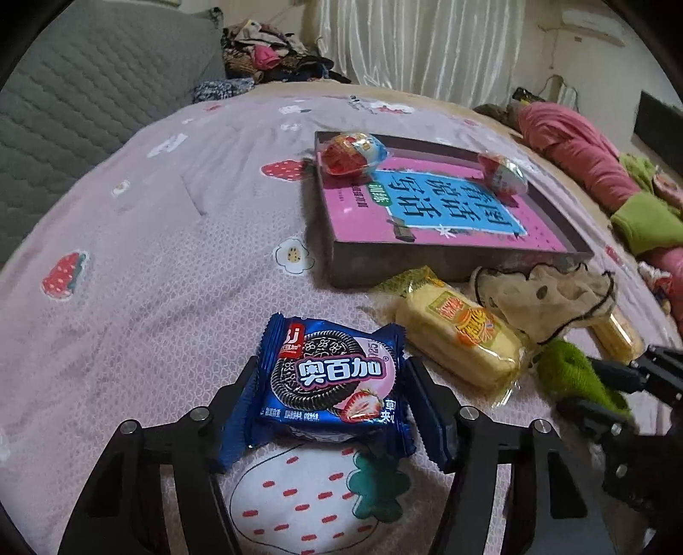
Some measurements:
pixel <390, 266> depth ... 16 cm
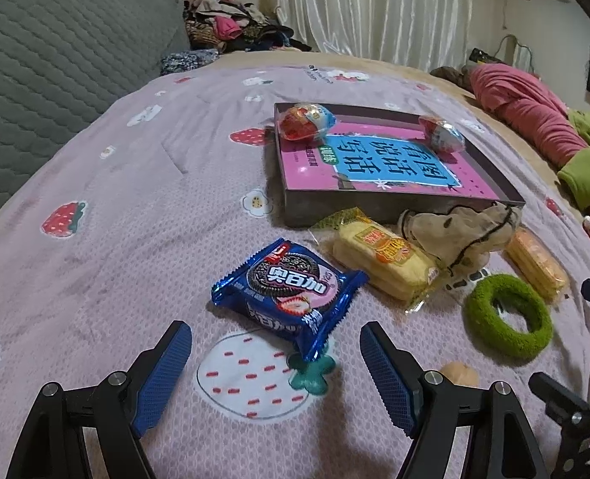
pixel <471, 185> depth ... 29 cm
